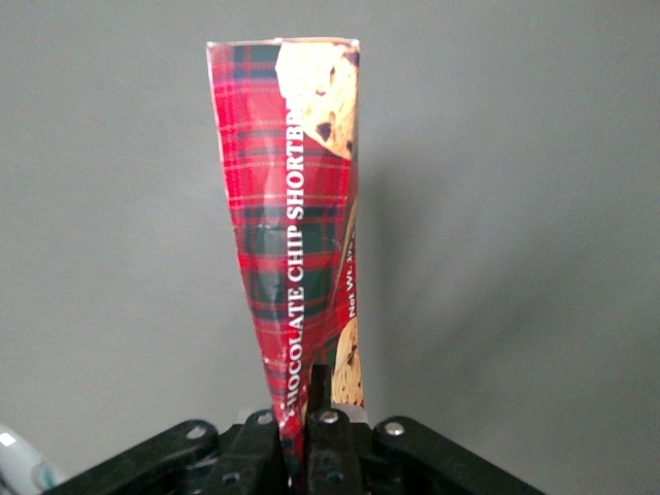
estimated depth of the red cookie box near (299, 206) = 0.096 metres
estimated depth of the spot at pixel (253, 196) = 0.097 metres
estimated depth of the spot at pixel (453, 204) = 0.291 metres
